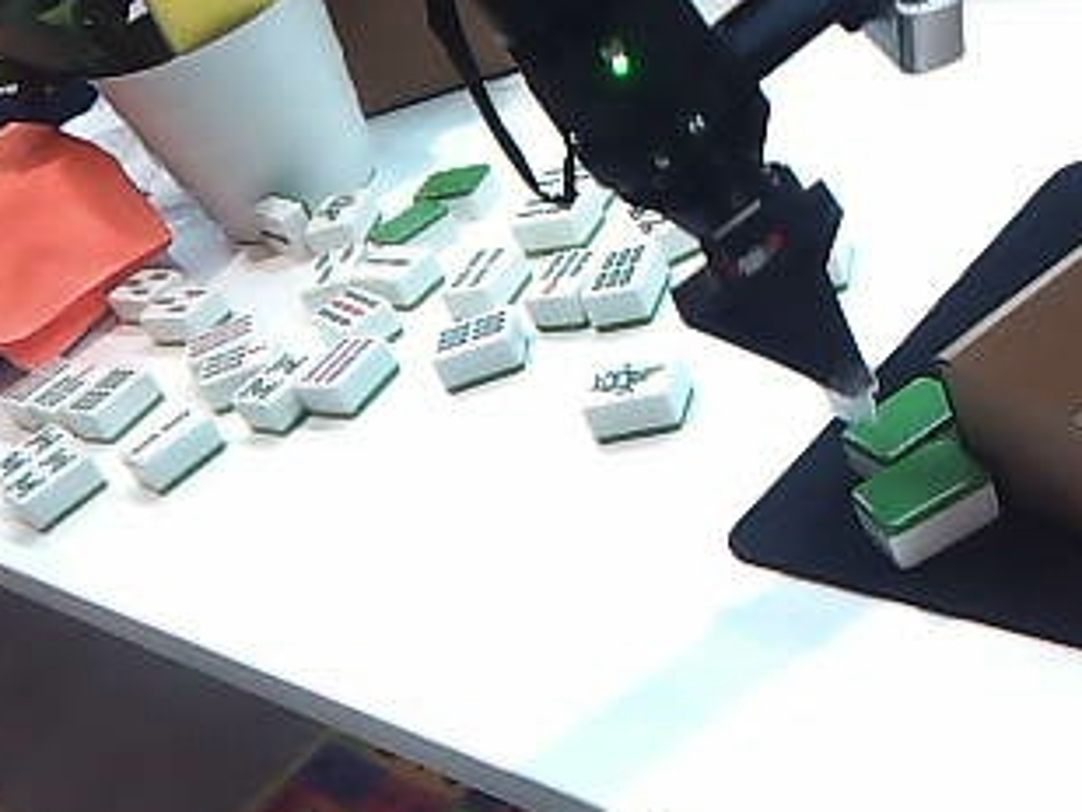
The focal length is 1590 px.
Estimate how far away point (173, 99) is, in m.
1.017
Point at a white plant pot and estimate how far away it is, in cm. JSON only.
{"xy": [250, 117], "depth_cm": 103.2}
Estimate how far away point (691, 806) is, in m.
0.535
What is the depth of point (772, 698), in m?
0.560
